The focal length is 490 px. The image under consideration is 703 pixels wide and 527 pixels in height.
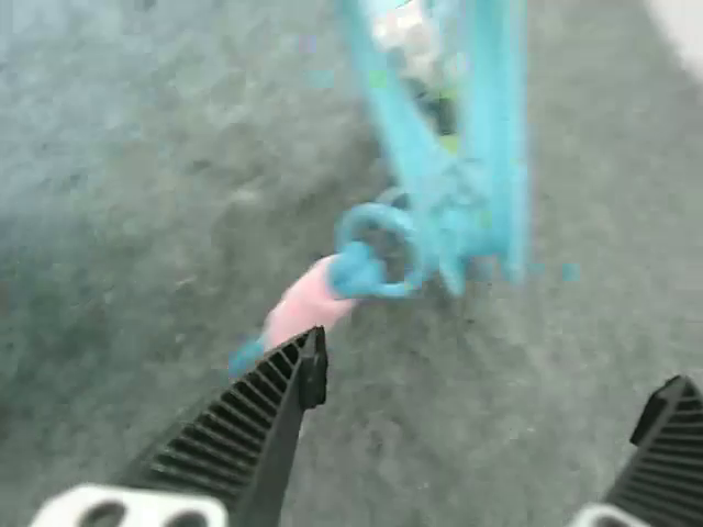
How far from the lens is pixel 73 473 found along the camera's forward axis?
214 mm

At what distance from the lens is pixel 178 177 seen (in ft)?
0.858

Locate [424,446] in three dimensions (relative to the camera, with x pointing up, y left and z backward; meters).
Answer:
(-0.095, -0.033, -0.259)

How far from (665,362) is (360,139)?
0.240m

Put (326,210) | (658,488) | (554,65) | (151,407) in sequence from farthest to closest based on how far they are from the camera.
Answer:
(554,65)
(326,210)
(151,407)
(658,488)

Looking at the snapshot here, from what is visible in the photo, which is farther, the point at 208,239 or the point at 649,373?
the point at 649,373

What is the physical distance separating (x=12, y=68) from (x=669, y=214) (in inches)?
16.46

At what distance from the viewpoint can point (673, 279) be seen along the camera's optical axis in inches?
13.41

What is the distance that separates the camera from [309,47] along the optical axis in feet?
1.010

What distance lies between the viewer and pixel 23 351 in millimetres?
221

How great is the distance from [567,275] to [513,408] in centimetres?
9.4

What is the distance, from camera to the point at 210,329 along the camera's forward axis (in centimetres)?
24.6

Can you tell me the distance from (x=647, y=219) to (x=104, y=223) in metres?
0.343

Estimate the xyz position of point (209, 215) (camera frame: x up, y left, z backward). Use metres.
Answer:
(0.026, 0.080, -0.261)

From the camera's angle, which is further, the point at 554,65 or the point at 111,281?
the point at 554,65

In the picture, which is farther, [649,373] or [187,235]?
[649,373]

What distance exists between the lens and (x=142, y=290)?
0.242m

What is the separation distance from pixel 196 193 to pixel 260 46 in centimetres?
10.3

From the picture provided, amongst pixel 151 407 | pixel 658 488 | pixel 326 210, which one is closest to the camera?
pixel 658 488

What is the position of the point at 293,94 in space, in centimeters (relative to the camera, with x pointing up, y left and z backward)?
(10.0, 4.0, -29.4)

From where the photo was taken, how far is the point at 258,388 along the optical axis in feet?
0.360

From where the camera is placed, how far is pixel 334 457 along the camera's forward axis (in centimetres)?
24.6

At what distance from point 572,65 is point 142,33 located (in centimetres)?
29.7
